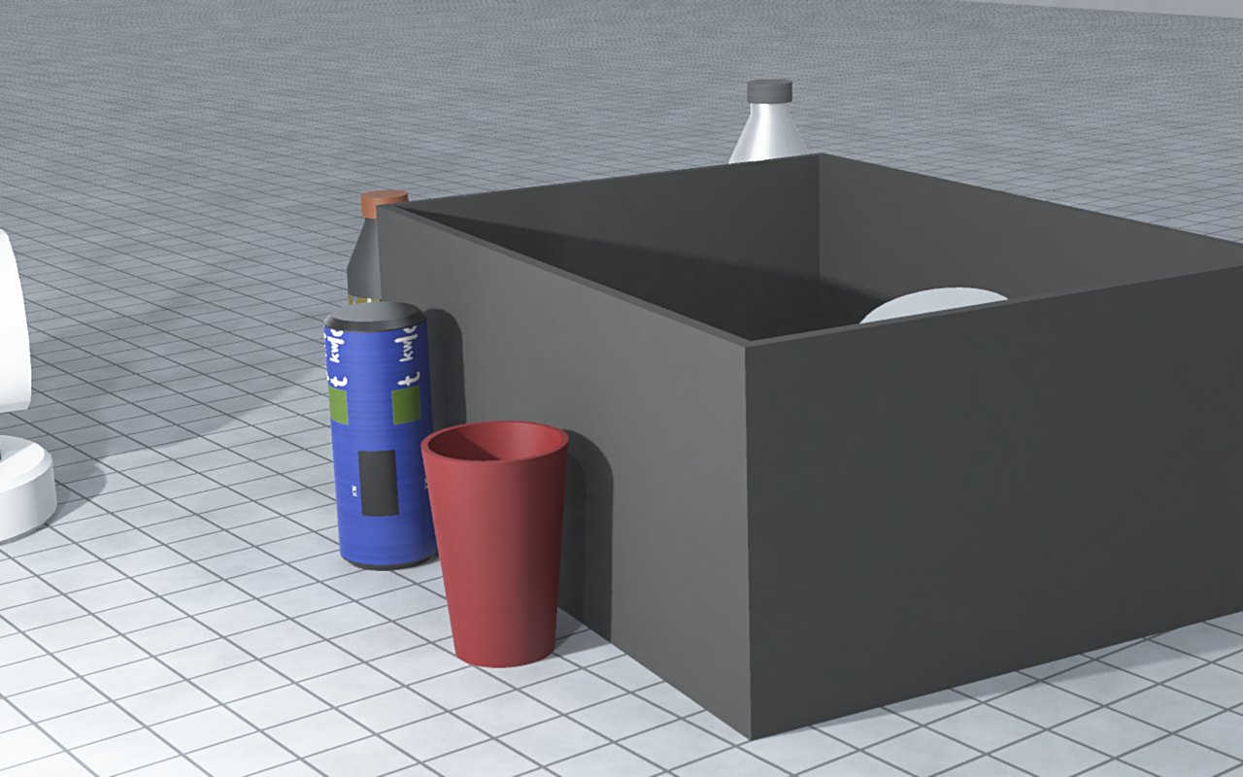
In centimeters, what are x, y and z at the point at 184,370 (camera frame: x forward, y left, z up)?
(149.5, 31.9, 1.3)

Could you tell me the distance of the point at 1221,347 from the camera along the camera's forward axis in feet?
3.07

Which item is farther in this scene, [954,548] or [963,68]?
[963,68]

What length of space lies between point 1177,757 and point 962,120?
72.88 inches

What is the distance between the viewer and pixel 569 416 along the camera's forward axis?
97.0 cm

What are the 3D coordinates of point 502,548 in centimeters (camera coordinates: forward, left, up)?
(92.1, 5.3, -7.2)

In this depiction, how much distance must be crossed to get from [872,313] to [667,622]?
7.88 inches

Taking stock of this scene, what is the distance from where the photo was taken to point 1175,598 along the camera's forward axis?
95.8cm

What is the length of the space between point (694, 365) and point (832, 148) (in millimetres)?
1607

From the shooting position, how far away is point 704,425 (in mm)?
853

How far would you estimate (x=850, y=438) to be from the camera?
0.85 metres

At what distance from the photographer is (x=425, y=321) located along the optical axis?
1.06 metres

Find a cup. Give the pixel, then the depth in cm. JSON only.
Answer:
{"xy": [499, 536], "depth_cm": 91.9}

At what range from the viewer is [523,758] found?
85.0 centimetres

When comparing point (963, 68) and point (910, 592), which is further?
point (963, 68)

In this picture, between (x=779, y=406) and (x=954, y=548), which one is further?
(x=954, y=548)

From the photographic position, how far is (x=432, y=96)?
9.912ft

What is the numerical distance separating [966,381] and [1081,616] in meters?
0.14
